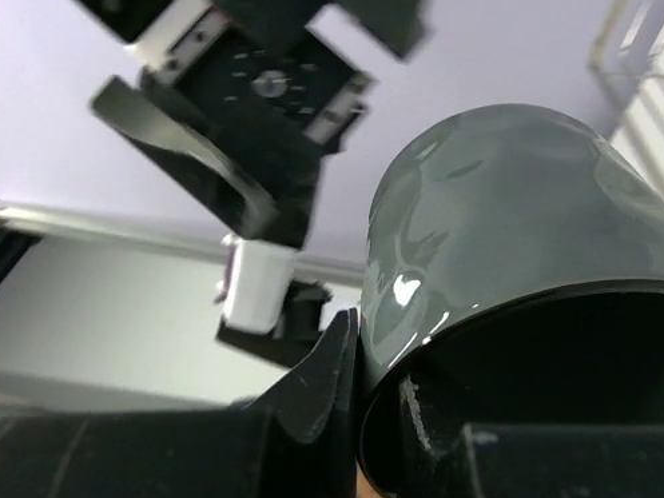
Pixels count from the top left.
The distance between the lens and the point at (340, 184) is 83.1 cm.
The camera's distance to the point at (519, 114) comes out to 14.5 cm.
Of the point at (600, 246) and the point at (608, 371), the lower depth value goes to the point at (600, 246).
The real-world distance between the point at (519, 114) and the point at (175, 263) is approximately 305.7 cm.
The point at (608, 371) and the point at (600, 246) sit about 6.3 cm from each other.
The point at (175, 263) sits 305.5 cm from the camera.
